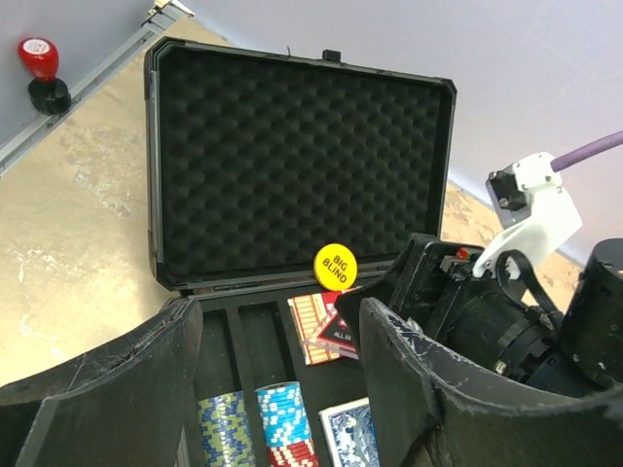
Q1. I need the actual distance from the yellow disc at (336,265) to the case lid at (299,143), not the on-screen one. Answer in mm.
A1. 131

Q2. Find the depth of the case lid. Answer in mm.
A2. 421

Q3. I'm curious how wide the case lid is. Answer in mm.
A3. 210

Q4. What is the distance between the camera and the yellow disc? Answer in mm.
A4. 442

